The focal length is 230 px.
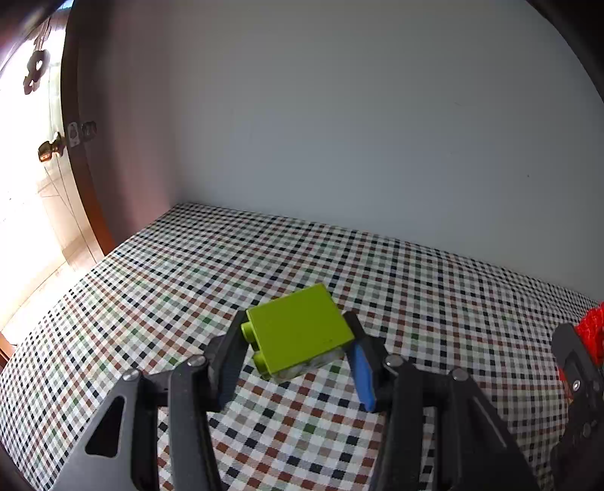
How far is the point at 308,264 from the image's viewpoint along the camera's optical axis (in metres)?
0.24

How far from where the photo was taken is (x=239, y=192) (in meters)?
0.34

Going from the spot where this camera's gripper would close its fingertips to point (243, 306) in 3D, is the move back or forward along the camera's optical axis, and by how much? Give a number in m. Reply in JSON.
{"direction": "forward", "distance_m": 0.067}

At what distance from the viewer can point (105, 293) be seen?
8.01 inches

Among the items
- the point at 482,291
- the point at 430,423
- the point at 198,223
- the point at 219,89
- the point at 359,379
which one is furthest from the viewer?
the point at 198,223

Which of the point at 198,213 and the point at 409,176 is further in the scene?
the point at 198,213

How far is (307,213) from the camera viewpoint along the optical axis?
31.0cm

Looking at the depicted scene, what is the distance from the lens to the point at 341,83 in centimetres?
19.5

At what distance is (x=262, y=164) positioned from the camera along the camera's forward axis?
11.61 inches

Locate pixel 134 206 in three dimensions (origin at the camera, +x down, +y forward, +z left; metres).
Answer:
(-0.135, 0.482, 0.414)

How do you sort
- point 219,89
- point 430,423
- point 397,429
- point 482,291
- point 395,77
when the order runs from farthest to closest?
point 219,89
point 482,291
point 395,77
point 430,423
point 397,429

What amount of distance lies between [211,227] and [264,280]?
0.14 metres

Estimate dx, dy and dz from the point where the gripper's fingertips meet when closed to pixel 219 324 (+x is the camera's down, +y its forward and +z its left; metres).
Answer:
(0.020, 0.051, 0.063)

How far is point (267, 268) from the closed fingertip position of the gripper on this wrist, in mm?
115

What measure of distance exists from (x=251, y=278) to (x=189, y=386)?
0.551ft

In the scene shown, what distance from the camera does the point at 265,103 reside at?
0.791ft

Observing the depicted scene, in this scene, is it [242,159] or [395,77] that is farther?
[242,159]

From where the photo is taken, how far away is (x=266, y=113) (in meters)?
0.25

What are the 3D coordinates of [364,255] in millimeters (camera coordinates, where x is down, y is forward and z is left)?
(-3, 253, -79)

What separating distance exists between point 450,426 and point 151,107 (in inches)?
20.76

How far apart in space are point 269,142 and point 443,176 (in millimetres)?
217

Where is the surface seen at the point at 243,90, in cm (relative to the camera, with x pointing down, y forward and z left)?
(-22.0, 23.9, 6.8)

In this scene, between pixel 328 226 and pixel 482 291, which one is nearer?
pixel 482 291

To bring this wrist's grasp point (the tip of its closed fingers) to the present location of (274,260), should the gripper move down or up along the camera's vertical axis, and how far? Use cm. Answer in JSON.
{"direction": "up", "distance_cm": 3.3}

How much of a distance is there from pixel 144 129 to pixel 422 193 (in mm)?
494

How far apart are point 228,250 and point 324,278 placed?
119 millimetres

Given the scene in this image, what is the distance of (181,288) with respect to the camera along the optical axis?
0.21 meters
